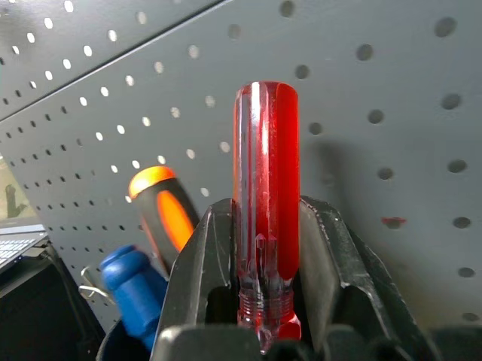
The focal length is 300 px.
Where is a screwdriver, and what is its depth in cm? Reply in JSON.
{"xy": [169, 219], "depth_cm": 12.4}
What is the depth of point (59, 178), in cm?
27.2
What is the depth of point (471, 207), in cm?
11.5
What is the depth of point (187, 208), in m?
0.129
